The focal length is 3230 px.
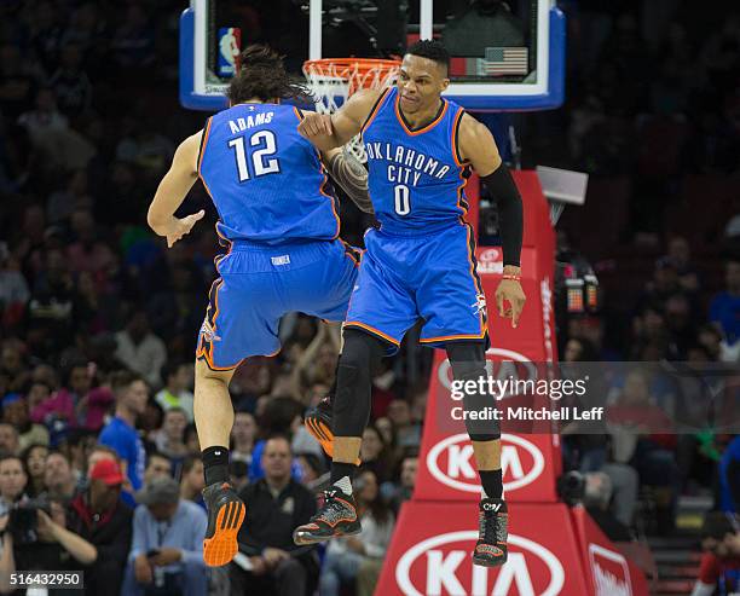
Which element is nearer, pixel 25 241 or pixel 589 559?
pixel 589 559

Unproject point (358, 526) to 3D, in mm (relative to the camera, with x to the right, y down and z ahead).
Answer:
(-54, 1075, 15203)

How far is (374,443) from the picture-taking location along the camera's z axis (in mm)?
24656

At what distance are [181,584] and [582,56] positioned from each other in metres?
16.7

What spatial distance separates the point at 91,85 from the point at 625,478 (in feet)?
43.9

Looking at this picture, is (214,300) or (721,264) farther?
(721,264)

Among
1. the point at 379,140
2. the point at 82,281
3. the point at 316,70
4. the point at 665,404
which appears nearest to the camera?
the point at 379,140

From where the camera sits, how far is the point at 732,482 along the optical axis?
24437mm

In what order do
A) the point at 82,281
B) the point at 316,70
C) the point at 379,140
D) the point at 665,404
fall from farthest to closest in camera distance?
the point at 82,281
the point at 665,404
the point at 316,70
the point at 379,140

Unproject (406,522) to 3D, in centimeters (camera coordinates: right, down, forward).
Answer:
(22, 134, 1931)

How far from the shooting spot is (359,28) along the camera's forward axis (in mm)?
19469

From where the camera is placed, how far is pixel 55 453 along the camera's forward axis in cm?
2350

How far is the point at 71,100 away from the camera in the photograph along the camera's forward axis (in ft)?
120

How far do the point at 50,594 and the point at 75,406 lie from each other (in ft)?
23.9

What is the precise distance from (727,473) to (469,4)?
239 inches

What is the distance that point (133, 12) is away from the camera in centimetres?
3825

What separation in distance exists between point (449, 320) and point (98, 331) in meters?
15.7

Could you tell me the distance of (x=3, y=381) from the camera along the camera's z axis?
1123 inches

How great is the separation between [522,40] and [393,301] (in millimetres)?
4425

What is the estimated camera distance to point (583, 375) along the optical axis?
70.7 ft

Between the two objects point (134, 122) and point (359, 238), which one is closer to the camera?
point (359, 238)

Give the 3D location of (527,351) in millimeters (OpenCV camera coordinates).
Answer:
(953, 321, 19516)

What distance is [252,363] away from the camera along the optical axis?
2856cm
